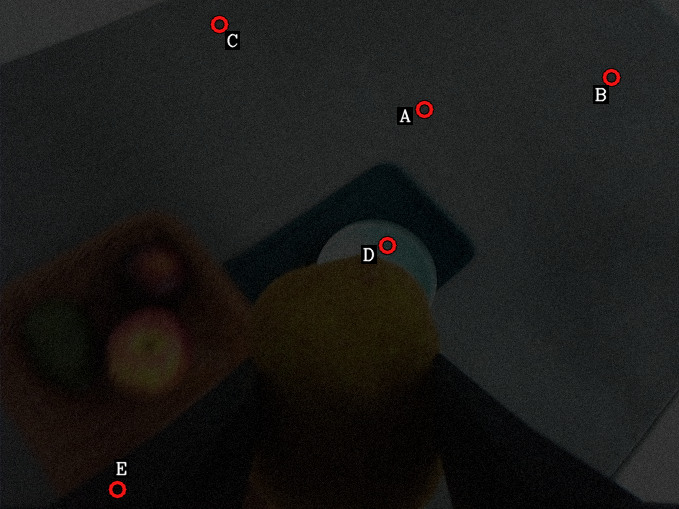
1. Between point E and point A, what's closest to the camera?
Point E is nearer the lens.
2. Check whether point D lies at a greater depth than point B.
no
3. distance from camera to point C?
It's about 0.649 meters away.
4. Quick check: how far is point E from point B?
About 0.844 meters.
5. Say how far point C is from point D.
Straight line: 0.392 meters.
